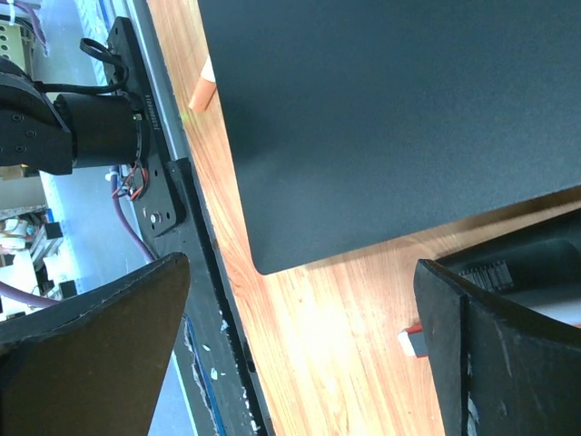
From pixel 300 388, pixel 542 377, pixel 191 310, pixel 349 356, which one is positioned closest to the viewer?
pixel 542 377

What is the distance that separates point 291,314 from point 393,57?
17.2 cm

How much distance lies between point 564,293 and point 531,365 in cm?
7.6

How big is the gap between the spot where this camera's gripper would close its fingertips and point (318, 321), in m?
0.101

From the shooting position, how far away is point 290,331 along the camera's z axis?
0.262m

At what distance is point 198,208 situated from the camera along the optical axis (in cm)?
34.3

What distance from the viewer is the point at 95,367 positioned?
0.091 meters

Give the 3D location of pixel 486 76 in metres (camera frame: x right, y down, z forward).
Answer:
(0.059, -0.043, 0.114)

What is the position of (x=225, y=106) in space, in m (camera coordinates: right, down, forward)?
(-0.039, -0.068, 0.242)

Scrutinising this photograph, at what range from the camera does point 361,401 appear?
22.0cm

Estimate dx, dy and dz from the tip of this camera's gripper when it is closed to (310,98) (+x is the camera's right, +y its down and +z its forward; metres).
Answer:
(0.006, -0.073, 0.031)

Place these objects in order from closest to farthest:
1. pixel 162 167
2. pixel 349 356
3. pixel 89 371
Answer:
1. pixel 89 371
2. pixel 349 356
3. pixel 162 167

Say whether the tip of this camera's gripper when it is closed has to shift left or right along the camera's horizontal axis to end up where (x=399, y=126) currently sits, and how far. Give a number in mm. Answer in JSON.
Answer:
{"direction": "right", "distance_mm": 36}

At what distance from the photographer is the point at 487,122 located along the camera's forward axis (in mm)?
114

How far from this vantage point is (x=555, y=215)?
0.425ft

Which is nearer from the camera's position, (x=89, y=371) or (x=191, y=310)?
(x=89, y=371)

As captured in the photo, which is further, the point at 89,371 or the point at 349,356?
the point at 349,356

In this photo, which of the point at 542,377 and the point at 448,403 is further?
the point at 448,403

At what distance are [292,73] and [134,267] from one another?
1.153 ft

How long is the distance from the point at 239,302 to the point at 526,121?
24.4 cm

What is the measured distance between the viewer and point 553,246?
4.74 inches

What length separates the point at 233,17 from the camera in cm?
22.8

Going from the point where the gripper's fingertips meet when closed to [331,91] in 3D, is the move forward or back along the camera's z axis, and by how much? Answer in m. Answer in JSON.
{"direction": "forward", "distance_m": 0.019}

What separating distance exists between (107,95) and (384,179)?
0.300 m

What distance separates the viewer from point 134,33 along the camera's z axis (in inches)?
14.15

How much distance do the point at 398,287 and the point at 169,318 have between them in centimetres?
10.8

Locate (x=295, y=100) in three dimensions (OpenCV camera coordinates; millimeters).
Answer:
(3, -57, 189)
